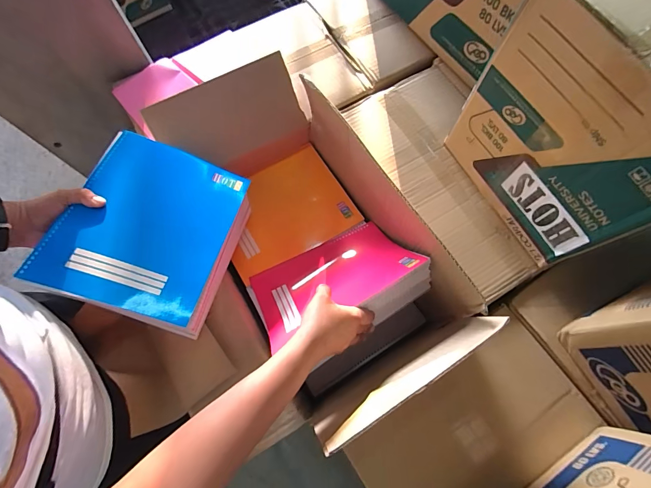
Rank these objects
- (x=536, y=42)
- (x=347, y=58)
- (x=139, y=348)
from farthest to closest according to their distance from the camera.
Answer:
1. (x=347, y=58)
2. (x=139, y=348)
3. (x=536, y=42)

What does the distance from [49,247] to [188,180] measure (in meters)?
0.191

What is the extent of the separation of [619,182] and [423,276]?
0.249 metres

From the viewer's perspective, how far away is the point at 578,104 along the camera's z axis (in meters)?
0.370

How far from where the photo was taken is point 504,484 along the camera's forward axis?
460 millimetres

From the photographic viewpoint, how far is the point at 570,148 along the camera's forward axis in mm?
404

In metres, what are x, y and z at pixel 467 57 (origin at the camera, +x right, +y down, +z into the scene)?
(0.263, -0.346, 0.620)

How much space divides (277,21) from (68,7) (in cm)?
37.3

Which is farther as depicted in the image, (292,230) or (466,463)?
(292,230)

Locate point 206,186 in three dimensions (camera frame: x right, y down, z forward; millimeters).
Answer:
(-182, -88, 510)

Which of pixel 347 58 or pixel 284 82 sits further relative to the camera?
pixel 347 58

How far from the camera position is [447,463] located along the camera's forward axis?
473 millimetres

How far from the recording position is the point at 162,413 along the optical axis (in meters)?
0.465

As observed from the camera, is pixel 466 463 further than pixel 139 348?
No

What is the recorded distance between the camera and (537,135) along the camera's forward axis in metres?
0.433

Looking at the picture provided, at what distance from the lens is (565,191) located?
17.13 inches

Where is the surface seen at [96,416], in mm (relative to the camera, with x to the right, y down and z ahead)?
(-250, 188, 367)

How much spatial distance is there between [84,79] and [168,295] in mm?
479

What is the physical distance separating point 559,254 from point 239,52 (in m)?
0.727

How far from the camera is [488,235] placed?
1.828 feet

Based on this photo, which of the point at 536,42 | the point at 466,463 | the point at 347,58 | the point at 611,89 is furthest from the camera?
the point at 347,58

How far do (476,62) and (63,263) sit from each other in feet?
2.366

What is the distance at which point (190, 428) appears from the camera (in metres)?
0.319
